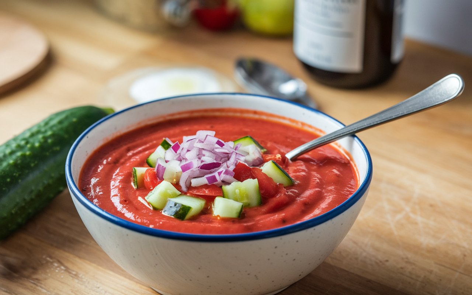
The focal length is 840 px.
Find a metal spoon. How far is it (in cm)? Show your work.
Pixel: (392, 112)
Edges: (286, 156), (463, 82)
Size in the image = sqrt((463 - 286)**2 + (156 - 82)**2) = 192 px
Physical size ~ 10.0 cm
Distance from the camera = focal length * physical size / size in the image = 840 * 10.0 / 192 = 43.8 cm
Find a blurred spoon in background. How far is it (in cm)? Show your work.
Pixel: (271, 81)
Edges: (235, 66), (316, 106)
Size in the image = sqrt((316 - 235)**2 + (106 - 66)**2) = 90 px
Physical size ~ 6.9 cm
Distance from the camera = focal length * physical size / size in the image = 840 * 6.9 / 90 = 64.4 cm
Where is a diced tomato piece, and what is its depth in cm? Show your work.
Pixel: (206, 190)
Edges: (187, 190), (222, 190)
Size in the image = 222 - 187 = 35 px
Physical size ~ 1.7 cm
Distance from the camera = focal length * physical size / size in the image = 840 * 1.7 / 35 = 40.8 cm
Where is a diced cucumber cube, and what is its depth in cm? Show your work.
Pixel: (183, 207)
Edges: (162, 210), (204, 204)
Size in the image = sqrt((204 - 162)**2 + (210 - 204)**2) = 42 px
Physical size ~ 2.0 cm
Distance from the camera = focal length * physical size / size in the image = 840 * 2.0 / 42 = 40.0 cm
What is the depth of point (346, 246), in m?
0.463
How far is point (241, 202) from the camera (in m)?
0.408
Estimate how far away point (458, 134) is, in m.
0.579
